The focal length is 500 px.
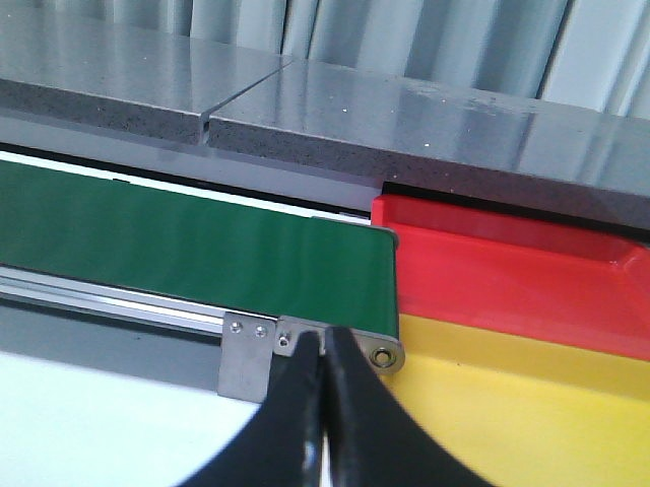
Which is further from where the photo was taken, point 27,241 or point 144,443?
point 27,241

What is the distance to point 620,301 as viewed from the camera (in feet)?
1.744

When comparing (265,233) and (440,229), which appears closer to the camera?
(265,233)

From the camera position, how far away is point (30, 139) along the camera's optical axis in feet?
2.087

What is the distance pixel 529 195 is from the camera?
0.576 m

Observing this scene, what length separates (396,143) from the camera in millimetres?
606

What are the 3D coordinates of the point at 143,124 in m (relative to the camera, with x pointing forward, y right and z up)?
(0.599, -0.212, 0.128)

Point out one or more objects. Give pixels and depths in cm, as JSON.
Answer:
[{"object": "red tray", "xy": [508, 273], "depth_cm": 55.0}, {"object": "yellow tray", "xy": [489, 417], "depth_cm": 35.2}]

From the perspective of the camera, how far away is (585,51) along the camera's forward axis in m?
1.111

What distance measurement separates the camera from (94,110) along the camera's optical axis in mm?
598

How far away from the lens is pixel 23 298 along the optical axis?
1.065ft

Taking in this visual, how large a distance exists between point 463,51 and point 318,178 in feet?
2.579

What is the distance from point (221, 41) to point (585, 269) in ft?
3.316

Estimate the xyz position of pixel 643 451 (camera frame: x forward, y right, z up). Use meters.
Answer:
(0.343, 0.220, -0.151)

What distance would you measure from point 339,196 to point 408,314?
25.4cm

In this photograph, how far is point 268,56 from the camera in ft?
3.627

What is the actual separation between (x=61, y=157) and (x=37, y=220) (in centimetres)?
31.4

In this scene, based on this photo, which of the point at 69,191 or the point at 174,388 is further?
the point at 69,191
